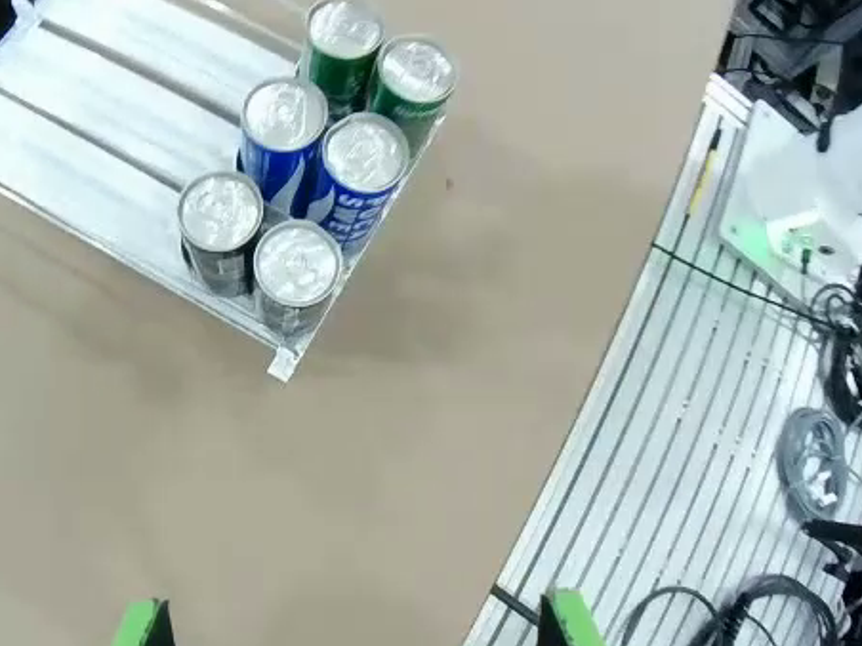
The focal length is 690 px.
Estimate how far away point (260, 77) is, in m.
0.53
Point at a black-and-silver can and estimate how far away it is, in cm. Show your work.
Pixel: (298, 260)
Edges: (254, 278), (338, 278)
Apparent size = 338 - 254 = 84 px
Real size ≈ 4.9 cm
Distance = focal length * real size / apparent size = 690 * 4.9 / 84 = 40.3 cm
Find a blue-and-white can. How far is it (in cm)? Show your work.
Pixel: (365, 151)
Edges: (320, 163), (390, 198)
Apparent size = sqrt((390 - 320)^2 + (198 - 163)^2) = 78 px
Real size ≈ 4.7 cm
Distance = focal length * real size / apparent size = 690 * 4.7 / 78 = 41.6 cm
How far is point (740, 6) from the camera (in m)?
1.49
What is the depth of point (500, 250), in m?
0.55
